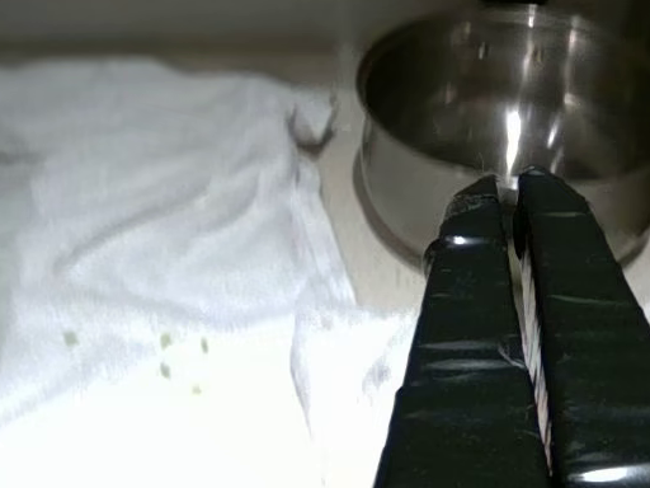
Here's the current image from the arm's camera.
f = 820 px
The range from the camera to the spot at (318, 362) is 520 millimeters.
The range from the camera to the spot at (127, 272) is 619 millimeters.
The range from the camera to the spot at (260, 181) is 691 millimeters.
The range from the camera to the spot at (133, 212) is 664 millimeters.
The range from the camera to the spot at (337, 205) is 679 millimeters.
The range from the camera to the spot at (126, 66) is 798 millimeters.
